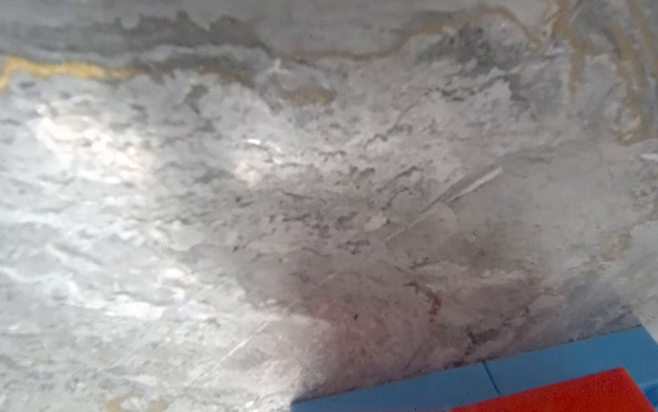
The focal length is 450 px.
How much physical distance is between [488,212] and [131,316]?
8.4 centimetres

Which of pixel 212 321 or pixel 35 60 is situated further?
pixel 212 321

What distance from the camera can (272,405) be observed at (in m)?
0.135

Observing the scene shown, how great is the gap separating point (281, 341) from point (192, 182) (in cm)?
5.1

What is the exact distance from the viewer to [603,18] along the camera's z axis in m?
0.082

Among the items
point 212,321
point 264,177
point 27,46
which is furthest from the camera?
point 212,321

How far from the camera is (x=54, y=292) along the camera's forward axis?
9.5cm

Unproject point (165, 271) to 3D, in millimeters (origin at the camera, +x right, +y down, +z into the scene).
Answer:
(-34, 13, 97)

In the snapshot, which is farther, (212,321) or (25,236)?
(212,321)

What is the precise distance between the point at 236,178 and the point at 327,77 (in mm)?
25

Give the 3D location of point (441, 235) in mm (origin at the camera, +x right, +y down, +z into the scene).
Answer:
(27, 7, 107)

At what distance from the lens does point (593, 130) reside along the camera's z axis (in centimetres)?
9.7

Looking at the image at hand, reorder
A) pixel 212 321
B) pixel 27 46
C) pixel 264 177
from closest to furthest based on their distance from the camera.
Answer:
pixel 27 46 → pixel 264 177 → pixel 212 321

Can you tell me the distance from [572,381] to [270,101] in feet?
0.380

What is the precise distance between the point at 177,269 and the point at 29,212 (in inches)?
1.09

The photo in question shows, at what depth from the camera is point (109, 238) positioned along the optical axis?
9.0cm

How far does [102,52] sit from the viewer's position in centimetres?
7.0

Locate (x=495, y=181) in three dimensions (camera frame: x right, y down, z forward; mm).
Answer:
(38, -5, 100)

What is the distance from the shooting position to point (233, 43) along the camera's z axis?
0.073m

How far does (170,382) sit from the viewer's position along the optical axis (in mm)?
119

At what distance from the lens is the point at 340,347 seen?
0.410ft

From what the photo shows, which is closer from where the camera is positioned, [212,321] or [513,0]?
[513,0]
